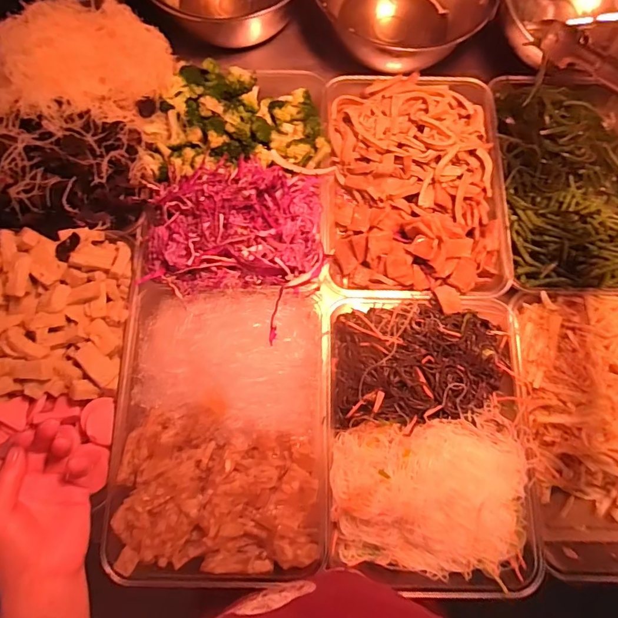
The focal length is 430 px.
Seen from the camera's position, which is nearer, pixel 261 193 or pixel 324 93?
pixel 261 193

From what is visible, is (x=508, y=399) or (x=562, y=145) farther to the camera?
(x=562, y=145)

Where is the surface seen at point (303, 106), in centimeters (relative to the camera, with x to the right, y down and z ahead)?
(-0.8, -30.7, 65.6)

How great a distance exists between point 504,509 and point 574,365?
0.200 metres

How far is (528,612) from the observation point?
1179mm

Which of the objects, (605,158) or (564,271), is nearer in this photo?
(564,271)

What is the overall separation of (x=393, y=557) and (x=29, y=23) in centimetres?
86.8

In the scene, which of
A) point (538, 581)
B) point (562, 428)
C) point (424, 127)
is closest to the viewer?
point (538, 581)

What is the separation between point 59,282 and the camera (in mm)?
535

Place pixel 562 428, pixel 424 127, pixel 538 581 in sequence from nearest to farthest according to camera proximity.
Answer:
pixel 538 581 → pixel 562 428 → pixel 424 127

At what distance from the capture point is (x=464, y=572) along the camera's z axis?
502mm

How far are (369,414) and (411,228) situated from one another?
0.854 ft

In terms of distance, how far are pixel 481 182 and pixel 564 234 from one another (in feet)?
0.439

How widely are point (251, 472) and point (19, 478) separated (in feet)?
0.833

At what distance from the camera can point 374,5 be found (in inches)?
29.79

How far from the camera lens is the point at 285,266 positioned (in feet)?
1.859

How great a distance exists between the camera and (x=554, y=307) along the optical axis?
579 millimetres

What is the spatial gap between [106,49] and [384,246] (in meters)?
0.476

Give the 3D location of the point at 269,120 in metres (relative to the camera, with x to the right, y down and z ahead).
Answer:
(-0.060, -0.289, 0.661)

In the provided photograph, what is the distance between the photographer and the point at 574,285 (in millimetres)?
575

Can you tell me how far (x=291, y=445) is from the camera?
0.551 metres

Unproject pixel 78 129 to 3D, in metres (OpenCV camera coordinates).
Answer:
(-0.303, -0.235, 0.567)

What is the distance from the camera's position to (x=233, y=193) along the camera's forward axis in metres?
0.586
